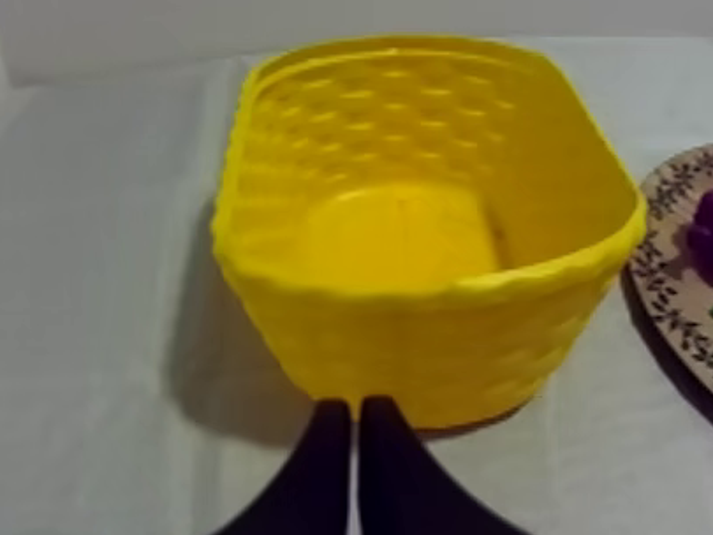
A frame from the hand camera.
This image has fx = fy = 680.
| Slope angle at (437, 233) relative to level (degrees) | 1 |
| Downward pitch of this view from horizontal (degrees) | 43 |
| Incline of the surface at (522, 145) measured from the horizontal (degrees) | 75 |
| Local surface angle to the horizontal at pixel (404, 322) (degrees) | 89 |
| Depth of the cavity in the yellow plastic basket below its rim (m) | 0.11 |
